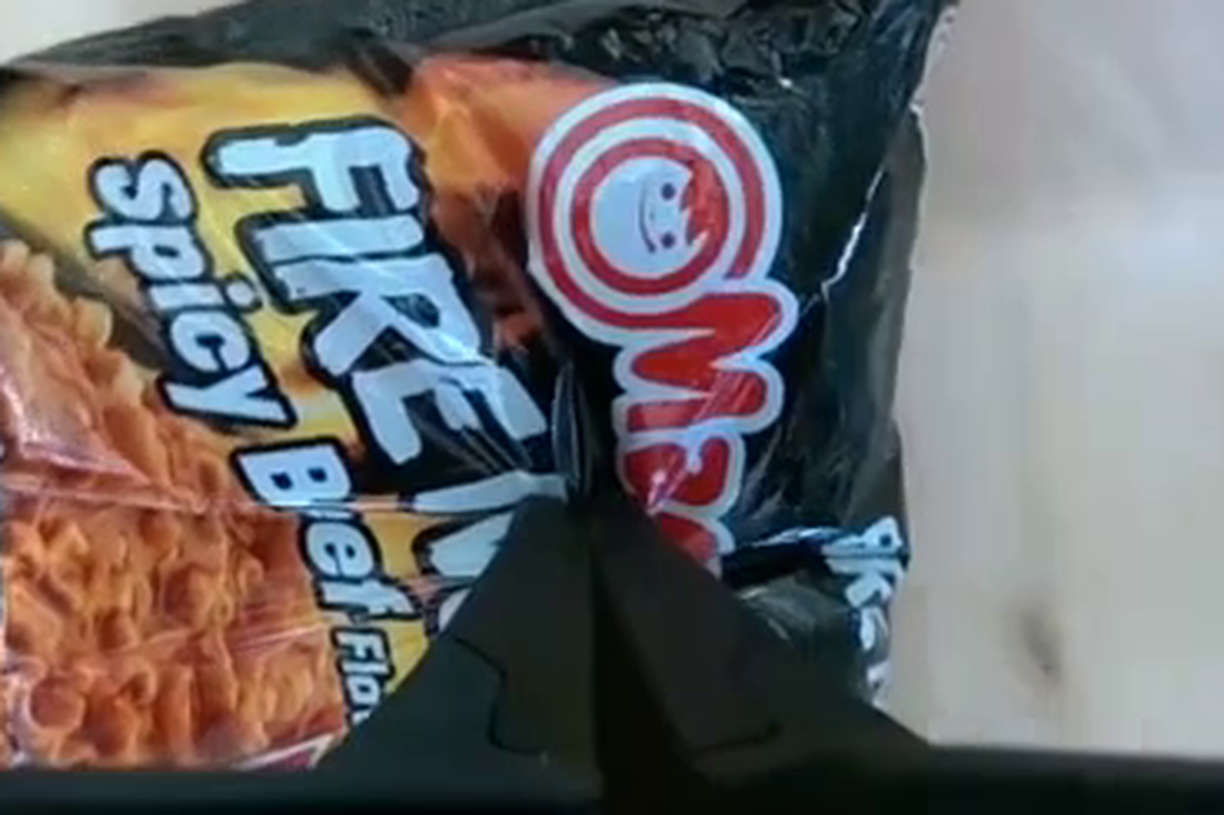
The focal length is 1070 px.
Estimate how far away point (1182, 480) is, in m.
0.107
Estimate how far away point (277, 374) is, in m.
0.104
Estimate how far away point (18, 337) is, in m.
0.106
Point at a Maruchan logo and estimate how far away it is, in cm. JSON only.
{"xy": [653, 197], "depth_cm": 9.4}
